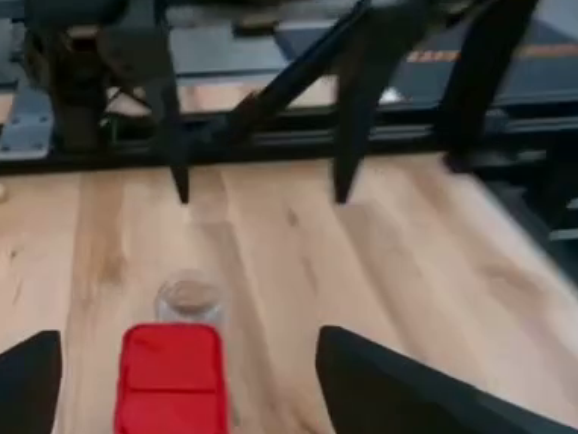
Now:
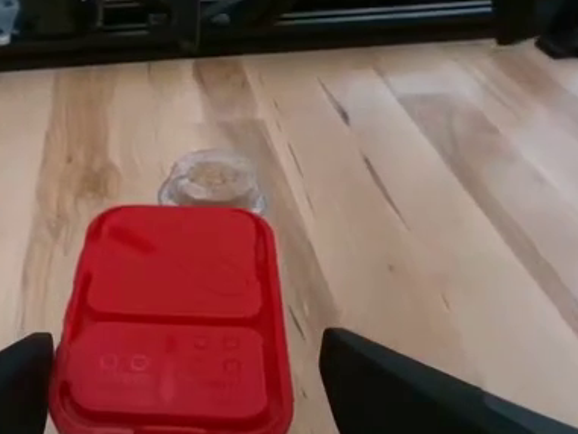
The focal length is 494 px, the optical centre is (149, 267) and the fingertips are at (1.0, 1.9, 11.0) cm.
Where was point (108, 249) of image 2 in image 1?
[136, 351]
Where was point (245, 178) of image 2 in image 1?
[211, 290]
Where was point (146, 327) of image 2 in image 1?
[158, 395]
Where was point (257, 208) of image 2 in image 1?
[216, 310]
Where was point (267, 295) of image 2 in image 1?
[218, 377]
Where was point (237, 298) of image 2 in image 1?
[203, 378]
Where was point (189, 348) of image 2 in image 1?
[179, 405]
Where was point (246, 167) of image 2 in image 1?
[212, 282]
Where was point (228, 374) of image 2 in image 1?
[198, 417]
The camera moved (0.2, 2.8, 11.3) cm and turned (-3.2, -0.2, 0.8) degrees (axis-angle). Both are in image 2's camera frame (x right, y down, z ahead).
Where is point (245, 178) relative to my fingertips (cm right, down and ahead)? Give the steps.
In image 1: (211, 290)
Lens distortion: small
Corrected for the turn = (211, 290) rotated by (3.2, 0.2, -0.8) degrees = (213, 262)
Disparity in y = 262 - 178 = 84 px
Pixels from centre = 262 - 267 = -5 px
Depth = (focal length × move down - pixels from centre × move ahead) / disparity = (494 × 2.8 - (-5) × 11.3) / 84 = (1383.2 - (-56.5)) / 84 = 1439.7 / 84 = 17.1 cm
Right of the camera = (x - centre x) × depth / focal length = (245 - 149) × 17.1 / 494 = 3.3 cm
Down from the camera = (y - centre y) × depth / focal length = (178 - 267) × 17.1 / 494 = -3.1 cm
From the fingertips = (right, down, depth) - fingertips = (3.3, -3.1, 17.1) - (1.0, 1.9, 11.0) = (2.3, -5.0, 6.1) cm
Between the fingers? no
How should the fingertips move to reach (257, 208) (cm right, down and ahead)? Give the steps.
In image 1: (216, 310)
Lens distortion: small
Corrected for the turn = (216, 310) rotated by (3.2, 0.2, -0.8) degrees = (218, 281)
Disparity in y = 281 - 208 = 73 px
Pixels from centre = 281 - 267 = 14 px
Depth = (focal length × move down - pixels from centre × move ahead) / disparity = (494 × 2.8 - 14 × 11.3) / 73 = (1383.2 - 158.2) / 73 = 1225 / 73 = 16.8 cm
Right of the camera = (x - centre x) × depth / focal length = (257 - 149) × 16.8 / 494 = 3.7 cm
Down from the camera = (y - centre y) × depth / focal length = (208 - 267) × 16.8 / 494 = -2.0 cm
From the fingertips = (right, down, depth) - fingertips = (3.7, -2.0, 16.8) - (1.0, 1.9, 11.0) = (2.7, -3.9, 5.8) cm
Between the fingers? no
